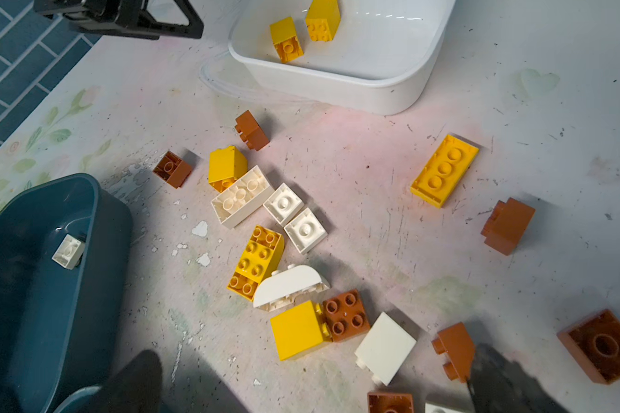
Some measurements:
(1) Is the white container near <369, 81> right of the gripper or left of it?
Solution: Right
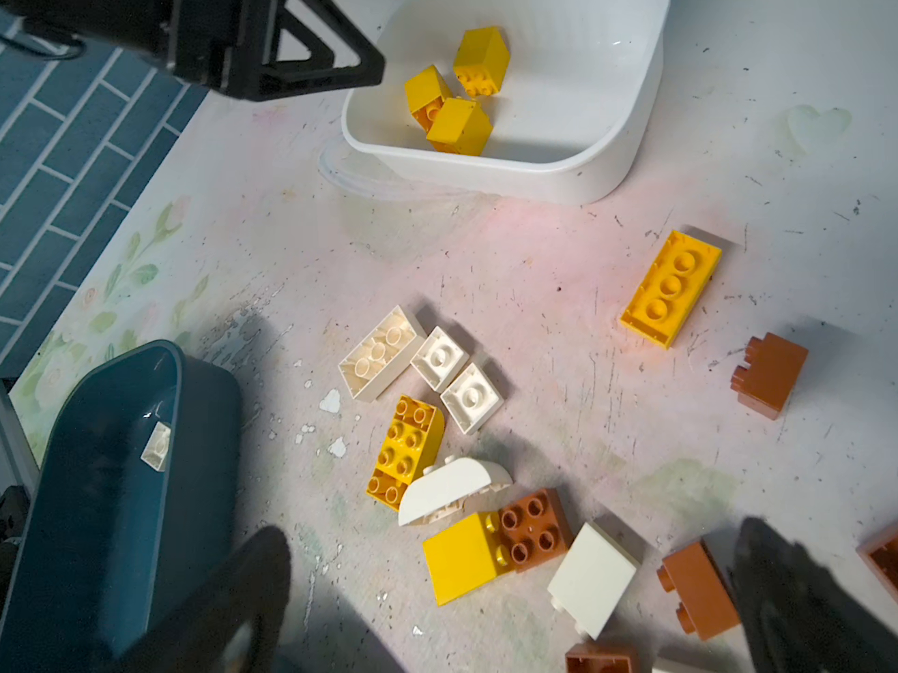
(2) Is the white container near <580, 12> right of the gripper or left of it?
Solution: Right
